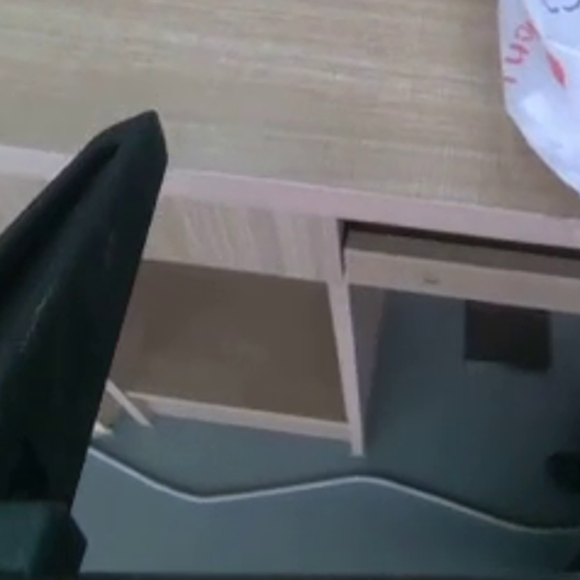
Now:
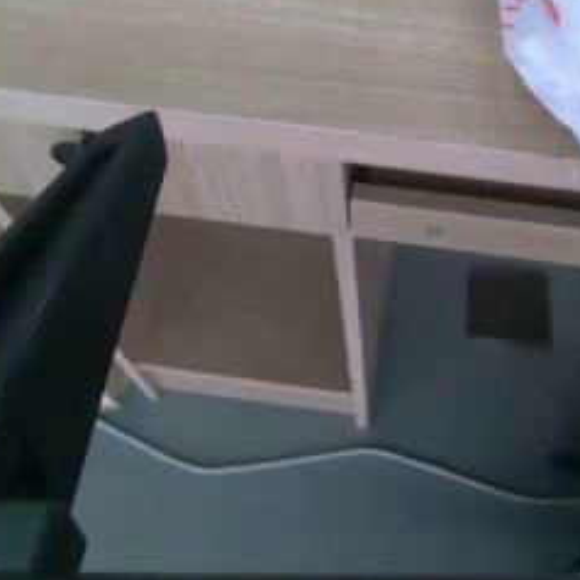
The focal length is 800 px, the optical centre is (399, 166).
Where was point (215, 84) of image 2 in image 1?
[203, 137]
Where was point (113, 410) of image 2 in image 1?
[104, 437]
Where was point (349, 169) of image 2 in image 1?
[343, 224]
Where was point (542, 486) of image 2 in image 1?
[540, 515]
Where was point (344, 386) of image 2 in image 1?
[340, 415]
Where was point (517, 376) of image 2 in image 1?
[516, 402]
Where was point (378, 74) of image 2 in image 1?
[374, 126]
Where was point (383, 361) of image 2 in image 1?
[379, 386]
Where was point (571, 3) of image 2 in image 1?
[577, 65]
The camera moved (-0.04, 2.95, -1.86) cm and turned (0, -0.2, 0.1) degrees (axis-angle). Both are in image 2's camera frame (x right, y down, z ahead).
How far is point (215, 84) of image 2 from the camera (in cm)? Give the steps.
In image 1: (203, 137)
Lens distortion: small
With the camera's turn undone = (203, 137) rotated by (0, 0.2, -0.1) degrees = (206, 137)
Disparity in y = 137 - 84 = 53 px
Pixels from centre = 137 - 166 = -29 px
Depth = (focal length * move down - pixels from centre * move ahead) / disparity = (800 * 2.95 - (-29) * (-1.86)) / 53 = (2360 - 53.94) / 53 = 2306.06 / 53 = 43.5 cm
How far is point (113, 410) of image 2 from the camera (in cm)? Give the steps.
In image 1: (104, 437)
Lens distortion: small
With the camera's turn undone = (104, 437) rotated by (0, 0.2, -0.1) degrees = (108, 437)
Disparity in y = 437 - 410 = 27 px
Pixels from centre = 437 - 166 = 271 px
Depth = (focal length * move down - pixels from centre * move ahead) / disparity = (800 * 2.95 - 271 * (-1.86)) / 27 = (2360 - (-504.06)) / 27 = 2864.06 / 27 = 106.1 cm
